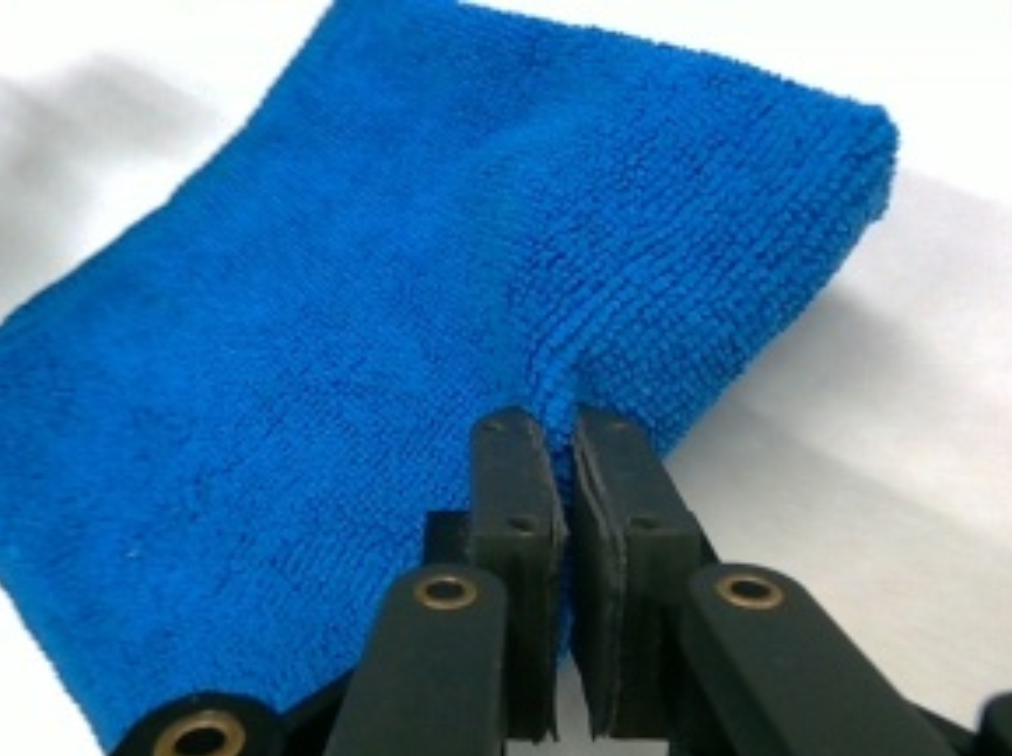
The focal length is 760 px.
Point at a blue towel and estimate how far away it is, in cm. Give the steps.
Location: (523, 211)
Endpoints: (39, 637), (696, 53)
Size in pixels = √((696 − 39)² + (637 − 53)²) = 879 px
Physical size ≈ 14.8 cm
Depth = focal length × physical size / size in pixels = 760 × 14.8 / 879 = 12.8 cm
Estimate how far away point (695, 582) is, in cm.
6.9
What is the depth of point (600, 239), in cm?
11.3
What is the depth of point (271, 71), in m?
0.225
